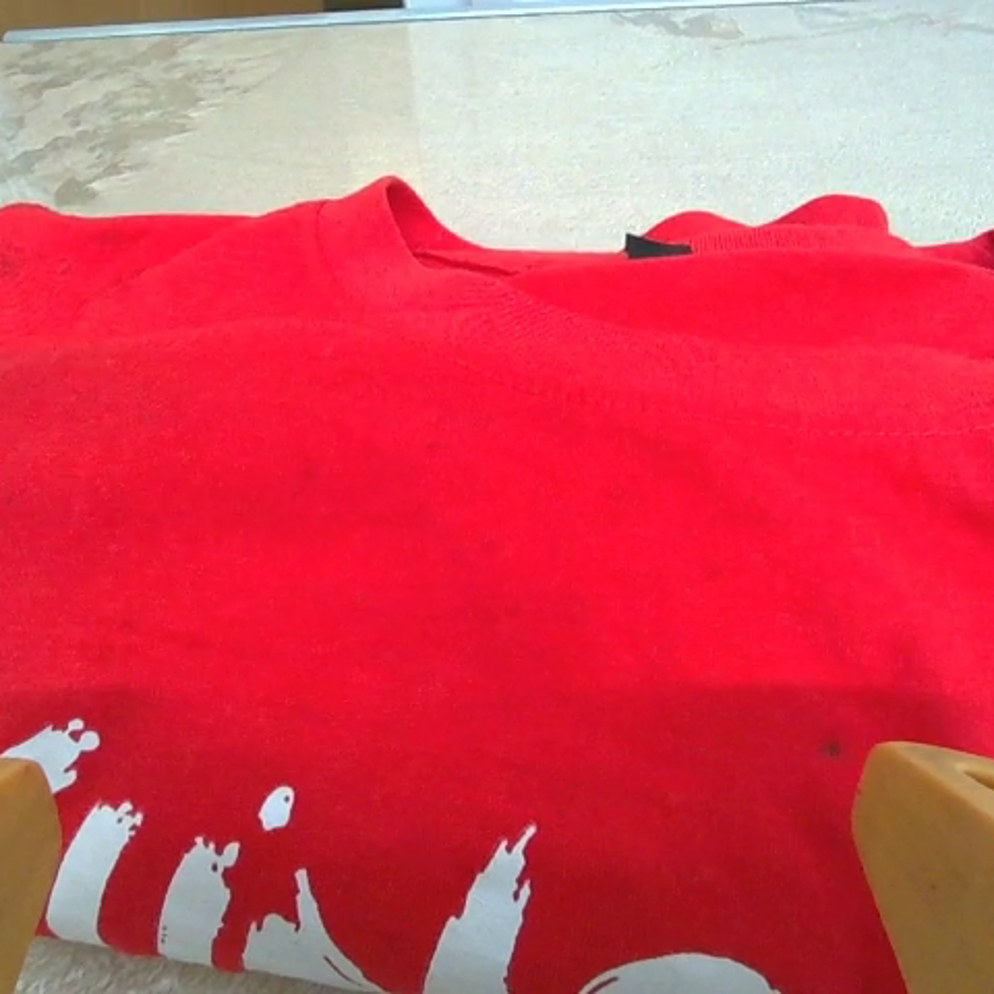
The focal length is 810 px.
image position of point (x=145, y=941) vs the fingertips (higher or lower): lower
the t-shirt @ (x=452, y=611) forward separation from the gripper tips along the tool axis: 34mm
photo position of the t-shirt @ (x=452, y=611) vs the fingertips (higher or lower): higher
